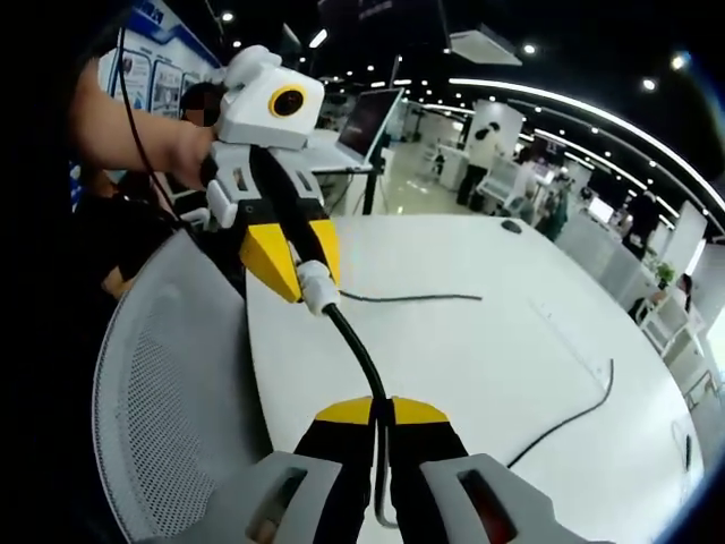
measured depth of the spot at pixel (503, 365):
340 mm.
the spot at pixel (170, 315) range from camera:
194 mm.
distance camera to the spot at pixel (198, 306):
248 mm.
sensor-to-table seen at (476, 363) distance:
339 mm.
the spot at pixel (275, 153) range from camera:
155 mm.
